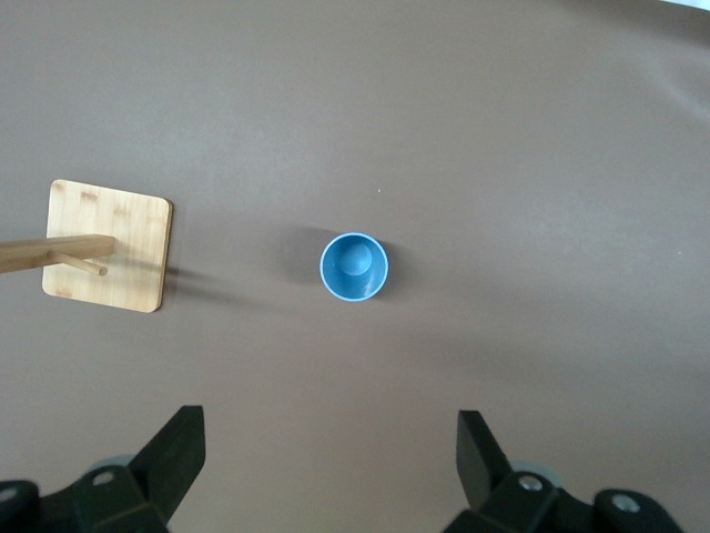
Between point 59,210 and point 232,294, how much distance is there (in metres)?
0.256

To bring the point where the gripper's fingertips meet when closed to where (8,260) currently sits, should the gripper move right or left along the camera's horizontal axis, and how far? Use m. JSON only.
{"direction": "left", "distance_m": 0.317}

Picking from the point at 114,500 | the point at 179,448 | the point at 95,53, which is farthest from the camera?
the point at 95,53

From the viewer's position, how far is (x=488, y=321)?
61.6 cm

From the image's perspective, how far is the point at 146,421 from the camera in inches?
24.77

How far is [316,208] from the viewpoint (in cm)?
59.2

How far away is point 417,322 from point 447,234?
5.16 inches

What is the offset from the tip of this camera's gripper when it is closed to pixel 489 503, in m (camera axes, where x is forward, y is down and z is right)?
(-0.066, -0.009, 0.041)

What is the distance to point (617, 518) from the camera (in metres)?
0.091

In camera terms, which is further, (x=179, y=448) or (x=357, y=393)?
(x=357, y=393)

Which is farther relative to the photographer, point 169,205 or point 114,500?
point 169,205

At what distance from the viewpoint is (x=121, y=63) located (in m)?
0.563

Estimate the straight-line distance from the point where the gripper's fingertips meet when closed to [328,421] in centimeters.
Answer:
49.6

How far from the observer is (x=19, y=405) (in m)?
0.623

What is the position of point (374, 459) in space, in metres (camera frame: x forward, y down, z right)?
(0.641, 0.281, 0.024)

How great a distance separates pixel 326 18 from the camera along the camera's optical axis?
1.836ft

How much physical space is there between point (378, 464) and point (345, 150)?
46.0 centimetres

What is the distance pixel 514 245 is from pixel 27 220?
67.7cm

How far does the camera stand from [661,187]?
1.950ft

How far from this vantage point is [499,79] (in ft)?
1.878

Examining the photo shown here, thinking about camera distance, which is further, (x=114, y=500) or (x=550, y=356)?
(x=550, y=356)

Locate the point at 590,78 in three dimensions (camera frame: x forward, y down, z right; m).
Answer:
(0.574, -0.260, 0.313)

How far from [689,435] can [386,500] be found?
46.8 cm

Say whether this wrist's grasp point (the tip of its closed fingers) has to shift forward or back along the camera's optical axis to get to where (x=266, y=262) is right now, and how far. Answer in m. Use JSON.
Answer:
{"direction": "forward", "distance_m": 0.437}

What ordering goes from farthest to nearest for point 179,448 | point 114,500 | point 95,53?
point 95,53 > point 179,448 > point 114,500

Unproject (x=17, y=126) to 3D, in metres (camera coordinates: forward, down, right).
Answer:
(0.571, -0.194, -0.457)

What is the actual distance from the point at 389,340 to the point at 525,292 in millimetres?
205
